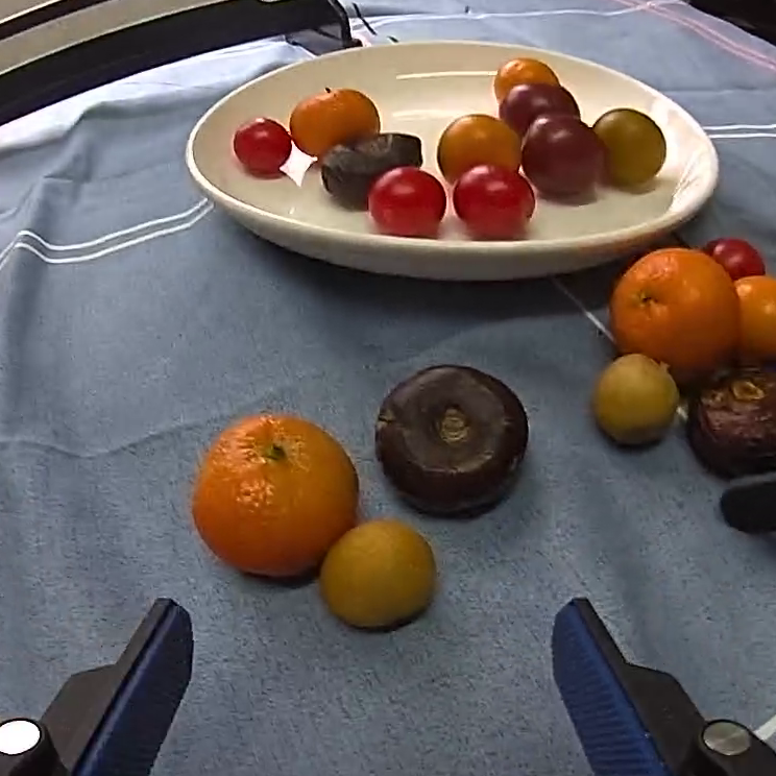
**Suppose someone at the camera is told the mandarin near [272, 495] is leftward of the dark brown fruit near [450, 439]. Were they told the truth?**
yes

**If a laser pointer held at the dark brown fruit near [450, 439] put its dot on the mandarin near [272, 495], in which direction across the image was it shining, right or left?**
left

